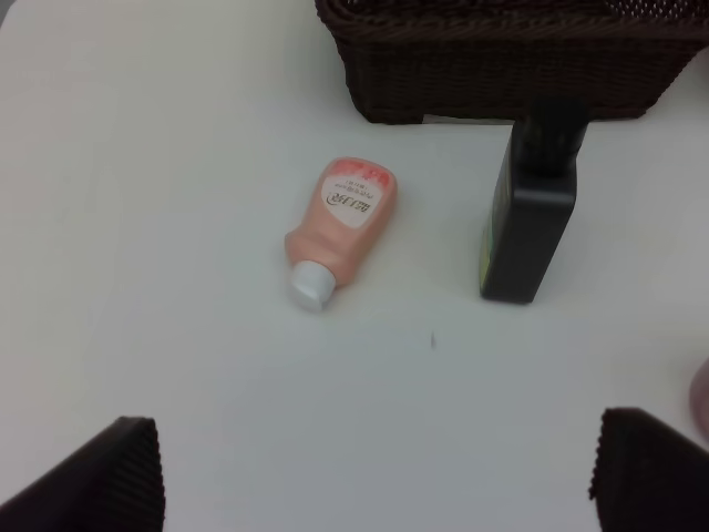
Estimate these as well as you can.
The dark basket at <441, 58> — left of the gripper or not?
no
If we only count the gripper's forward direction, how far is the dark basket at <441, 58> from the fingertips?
38.5cm
